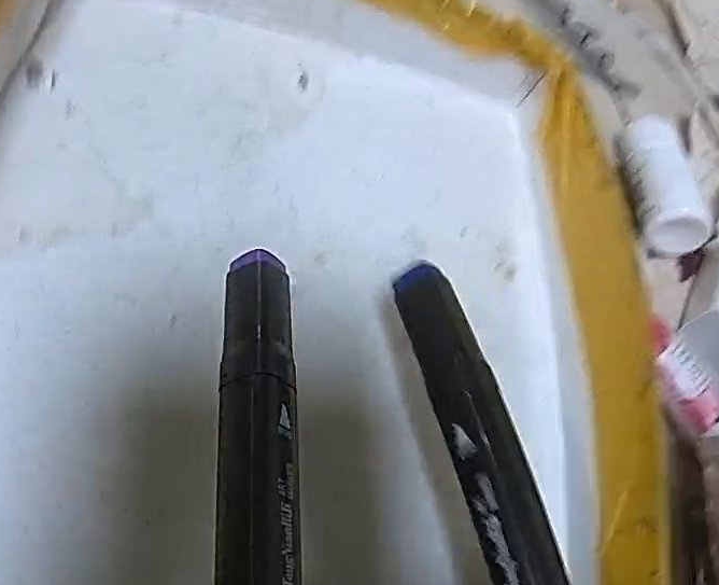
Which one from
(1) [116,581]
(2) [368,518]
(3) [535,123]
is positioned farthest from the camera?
(3) [535,123]

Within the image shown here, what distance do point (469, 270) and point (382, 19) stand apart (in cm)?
9.5

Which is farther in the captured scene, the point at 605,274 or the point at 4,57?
the point at 605,274

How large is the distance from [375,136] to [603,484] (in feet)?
0.426

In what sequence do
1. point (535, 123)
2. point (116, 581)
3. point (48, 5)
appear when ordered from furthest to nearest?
point (535, 123)
point (48, 5)
point (116, 581)

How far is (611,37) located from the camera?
1.187ft

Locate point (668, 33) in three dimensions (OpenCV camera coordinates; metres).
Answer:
(0.223, -0.194, 0.415)

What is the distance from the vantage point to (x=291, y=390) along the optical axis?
13.9 cm

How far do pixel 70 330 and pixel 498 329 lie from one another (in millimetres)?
124

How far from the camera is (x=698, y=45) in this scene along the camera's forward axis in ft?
1.343

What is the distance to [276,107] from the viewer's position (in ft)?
0.682

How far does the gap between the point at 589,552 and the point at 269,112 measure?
16.1 cm

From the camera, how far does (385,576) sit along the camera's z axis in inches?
5.86

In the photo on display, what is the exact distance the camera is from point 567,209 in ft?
0.714

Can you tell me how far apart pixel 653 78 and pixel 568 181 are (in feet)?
0.654

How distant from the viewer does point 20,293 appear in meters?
0.144

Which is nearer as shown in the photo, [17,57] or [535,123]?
[17,57]

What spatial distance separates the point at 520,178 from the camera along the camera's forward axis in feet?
0.796

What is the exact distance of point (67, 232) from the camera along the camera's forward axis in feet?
0.516

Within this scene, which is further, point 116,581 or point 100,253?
point 100,253

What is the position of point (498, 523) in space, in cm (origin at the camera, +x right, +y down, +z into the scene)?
(3.1, 4.8, 13.6)

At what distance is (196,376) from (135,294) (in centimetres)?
2.6

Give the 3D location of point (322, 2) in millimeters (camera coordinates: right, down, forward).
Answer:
(-9, -102, 217)
